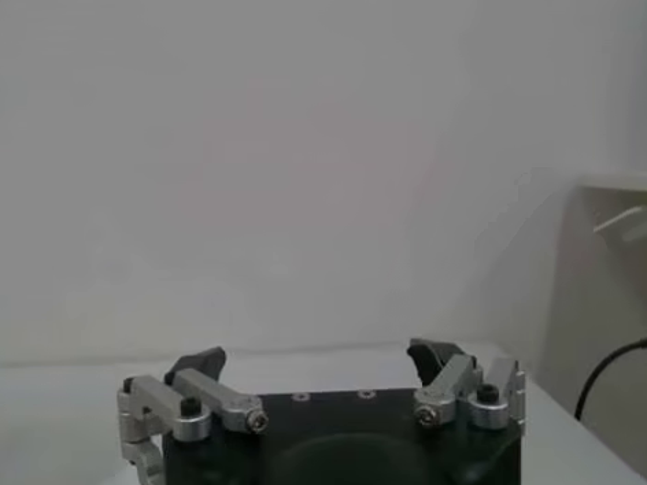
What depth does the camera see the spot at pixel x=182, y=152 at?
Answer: Close to 52.2 centimetres.
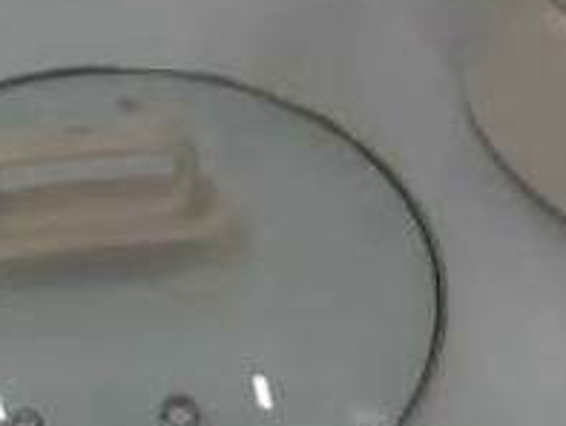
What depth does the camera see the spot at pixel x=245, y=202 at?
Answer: Close to 40.6 centimetres.
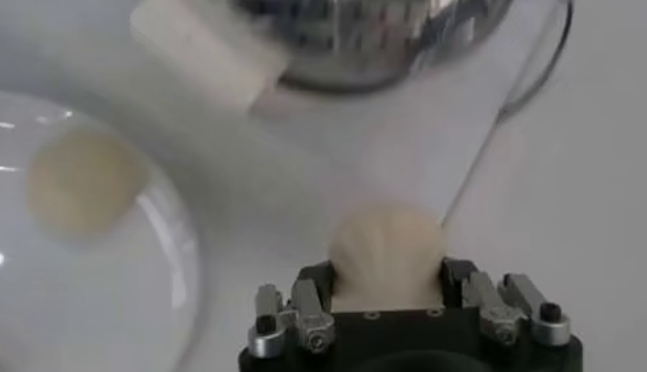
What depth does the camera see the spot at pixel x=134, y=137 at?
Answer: Close to 42.7 centimetres.
